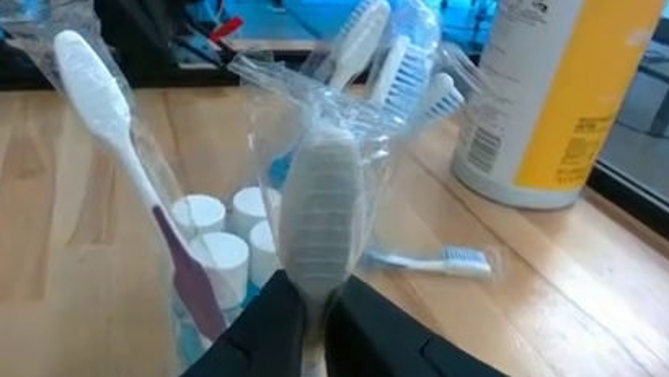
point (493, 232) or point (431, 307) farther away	Point (493, 232).
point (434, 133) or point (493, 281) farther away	Point (434, 133).
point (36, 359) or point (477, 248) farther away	Point (477, 248).
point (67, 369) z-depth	243 mm.
